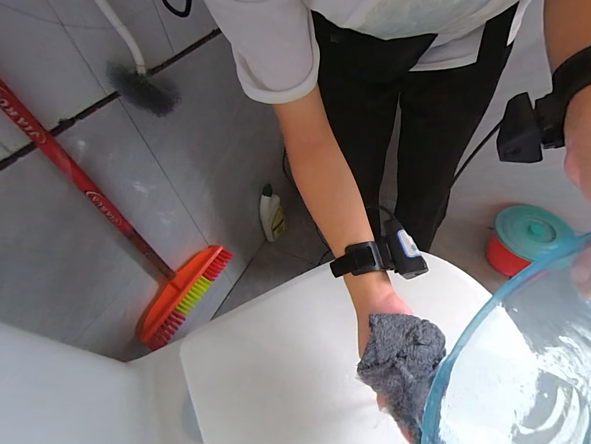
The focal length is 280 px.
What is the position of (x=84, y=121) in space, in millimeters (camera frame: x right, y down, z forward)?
(-318, -151, 430)

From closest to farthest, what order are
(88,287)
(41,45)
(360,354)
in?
(360,354) < (41,45) < (88,287)

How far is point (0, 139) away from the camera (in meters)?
0.356

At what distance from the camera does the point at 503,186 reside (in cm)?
96.6

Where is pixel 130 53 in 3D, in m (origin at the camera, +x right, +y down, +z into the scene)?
(-0.250, -0.254, 0.430)

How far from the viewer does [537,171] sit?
889 mm

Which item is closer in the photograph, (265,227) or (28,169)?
(28,169)

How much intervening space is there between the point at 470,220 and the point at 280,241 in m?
0.704

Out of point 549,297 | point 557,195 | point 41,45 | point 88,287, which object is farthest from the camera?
point 557,195

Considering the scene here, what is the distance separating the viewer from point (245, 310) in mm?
464

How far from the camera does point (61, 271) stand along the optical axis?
47.1 centimetres

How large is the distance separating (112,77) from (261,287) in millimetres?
734

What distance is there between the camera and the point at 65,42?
15.04 inches

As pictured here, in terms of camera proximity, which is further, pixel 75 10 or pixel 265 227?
pixel 265 227

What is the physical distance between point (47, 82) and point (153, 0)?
0.217 metres

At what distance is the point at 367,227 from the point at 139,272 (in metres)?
0.503

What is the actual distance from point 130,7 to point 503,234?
3.367 feet

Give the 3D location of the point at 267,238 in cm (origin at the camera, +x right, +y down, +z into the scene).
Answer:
(-10.4, 6.1, 105.3)

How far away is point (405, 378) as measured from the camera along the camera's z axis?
0.290m

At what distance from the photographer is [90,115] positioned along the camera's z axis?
438 millimetres

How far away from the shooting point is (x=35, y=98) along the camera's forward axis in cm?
35.7

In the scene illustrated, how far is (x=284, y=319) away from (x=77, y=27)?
0.506m

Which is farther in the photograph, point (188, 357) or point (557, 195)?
point (557, 195)
